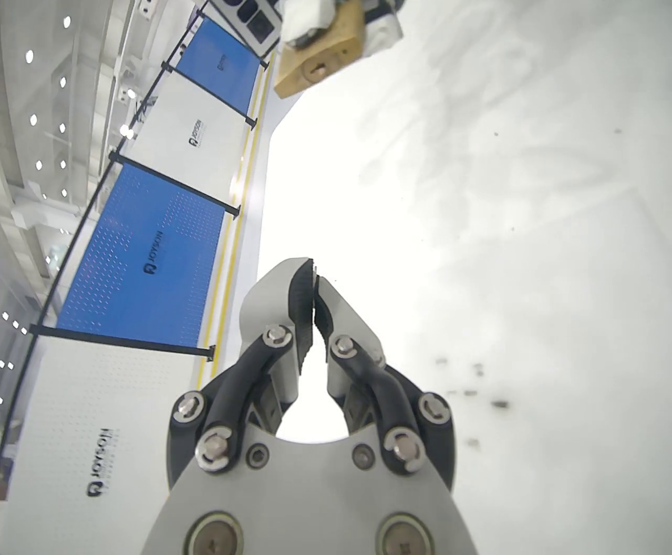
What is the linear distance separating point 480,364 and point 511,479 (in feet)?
0.23

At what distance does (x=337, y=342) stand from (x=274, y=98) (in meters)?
3.70

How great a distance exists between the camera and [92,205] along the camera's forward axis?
1697mm

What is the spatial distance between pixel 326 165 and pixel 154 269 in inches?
79.25

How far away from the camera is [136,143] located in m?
2.03

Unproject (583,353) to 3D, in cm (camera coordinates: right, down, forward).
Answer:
(14.5, 4.4, 14.6)

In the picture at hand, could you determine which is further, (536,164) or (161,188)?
(161,188)

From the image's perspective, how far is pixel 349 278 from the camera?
0.30 metres

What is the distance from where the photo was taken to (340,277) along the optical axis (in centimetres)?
31.5

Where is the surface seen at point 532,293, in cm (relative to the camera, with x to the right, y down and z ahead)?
(13.3, 1.1, 17.4)

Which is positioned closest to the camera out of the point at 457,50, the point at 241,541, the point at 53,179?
the point at 241,541

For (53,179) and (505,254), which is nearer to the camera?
(505,254)

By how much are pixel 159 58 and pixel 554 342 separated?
592.0cm

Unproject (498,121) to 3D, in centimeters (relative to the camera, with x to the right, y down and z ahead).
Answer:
(14.8, -14.1, 22.9)

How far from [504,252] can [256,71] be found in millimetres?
4634

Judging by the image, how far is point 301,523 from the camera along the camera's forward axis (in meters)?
0.05

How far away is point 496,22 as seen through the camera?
25.8 cm

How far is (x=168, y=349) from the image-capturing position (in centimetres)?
176.8

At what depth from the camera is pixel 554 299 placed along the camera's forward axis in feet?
0.54

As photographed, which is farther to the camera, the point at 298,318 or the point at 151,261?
the point at 151,261

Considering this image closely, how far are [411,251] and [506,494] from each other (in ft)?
0.63

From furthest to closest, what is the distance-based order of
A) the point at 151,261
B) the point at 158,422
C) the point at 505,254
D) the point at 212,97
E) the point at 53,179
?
the point at 53,179, the point at 212,97, the point at 151,261, the point at 158,422, the point at 505,254

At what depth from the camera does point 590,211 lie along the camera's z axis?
0.16 metres
